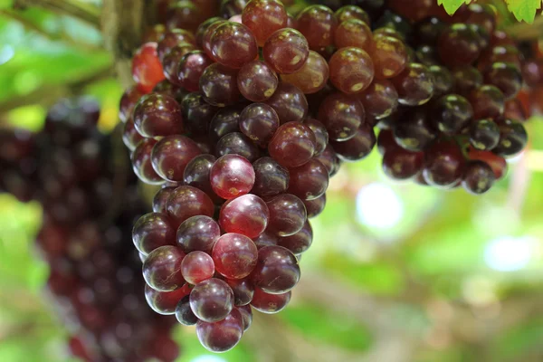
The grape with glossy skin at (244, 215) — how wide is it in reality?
~1.7 centimeters
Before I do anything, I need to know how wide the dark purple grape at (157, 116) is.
~1.6 centimeters
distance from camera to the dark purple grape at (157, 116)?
~34.2 centimeters
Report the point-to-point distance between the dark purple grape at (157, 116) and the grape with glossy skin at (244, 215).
~6.3 centimeters
